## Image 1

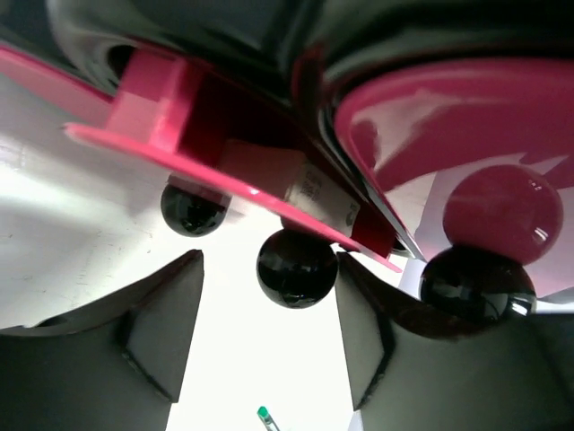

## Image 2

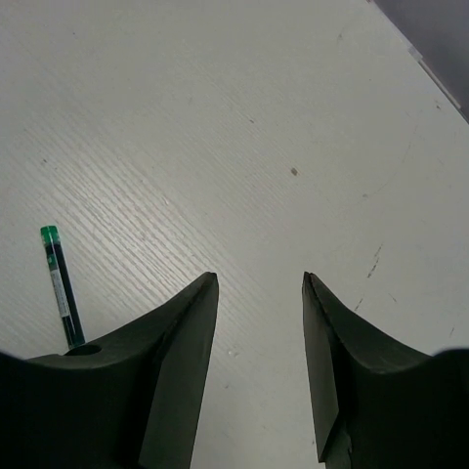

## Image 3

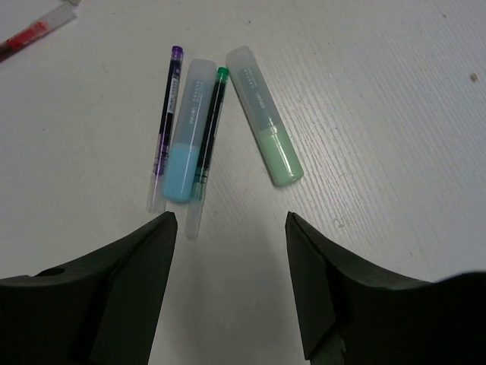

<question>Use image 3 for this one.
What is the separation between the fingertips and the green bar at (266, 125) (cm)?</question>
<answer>approx. 10.8 centimeters</answer>
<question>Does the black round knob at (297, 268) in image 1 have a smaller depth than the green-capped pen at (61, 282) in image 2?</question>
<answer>yes</answer>
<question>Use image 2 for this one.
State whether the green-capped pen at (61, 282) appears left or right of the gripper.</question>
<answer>left</answer>
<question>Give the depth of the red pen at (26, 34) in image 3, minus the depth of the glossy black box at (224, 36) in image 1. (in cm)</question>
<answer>22.1 centimeters</answer>
